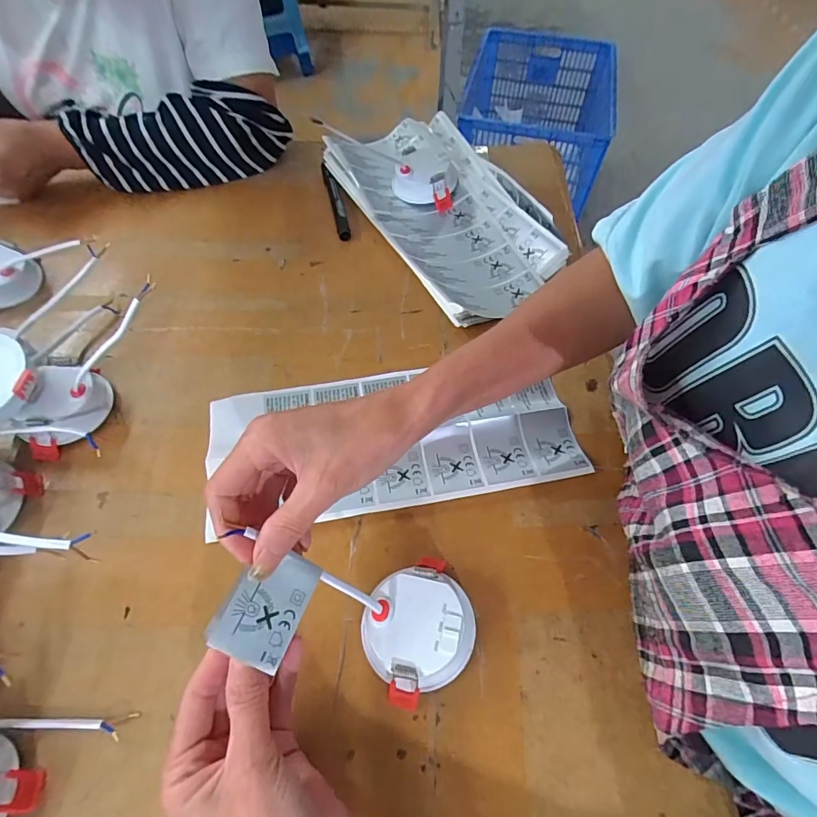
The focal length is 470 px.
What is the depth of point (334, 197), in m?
0.541
